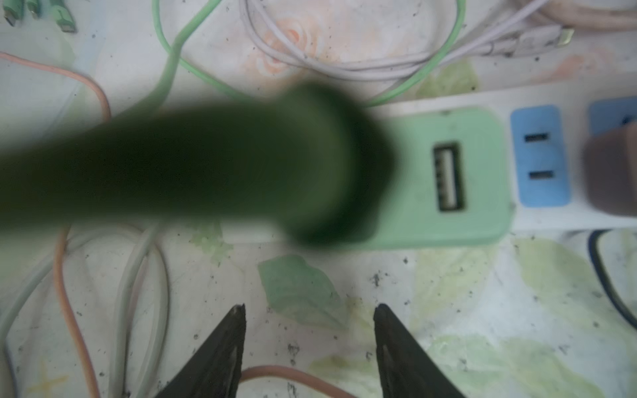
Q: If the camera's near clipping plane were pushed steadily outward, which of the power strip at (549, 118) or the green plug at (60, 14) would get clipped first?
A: The power strip.
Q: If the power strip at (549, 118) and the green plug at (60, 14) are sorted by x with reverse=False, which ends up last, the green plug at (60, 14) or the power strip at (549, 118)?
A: The power strip.
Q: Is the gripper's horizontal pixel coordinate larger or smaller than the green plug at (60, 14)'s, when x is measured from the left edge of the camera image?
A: Larger.
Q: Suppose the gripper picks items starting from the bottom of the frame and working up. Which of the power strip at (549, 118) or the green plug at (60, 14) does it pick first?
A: The power strip.
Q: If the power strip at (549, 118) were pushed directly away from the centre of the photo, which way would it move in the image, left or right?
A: Right.
